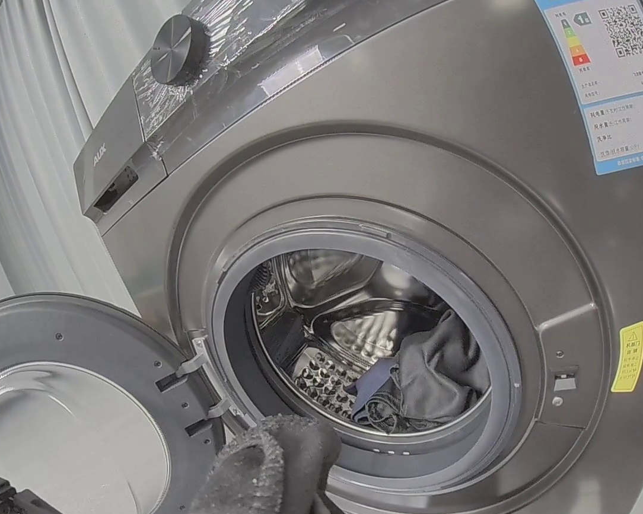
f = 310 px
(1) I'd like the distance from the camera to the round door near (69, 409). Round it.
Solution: approximately 0.27 metres
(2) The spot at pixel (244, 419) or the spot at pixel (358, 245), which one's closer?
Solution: the spot at pixel (358, 245)
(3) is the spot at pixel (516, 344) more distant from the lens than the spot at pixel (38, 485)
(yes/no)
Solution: no
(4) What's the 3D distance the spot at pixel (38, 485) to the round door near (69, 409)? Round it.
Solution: approximately 0.14 metres
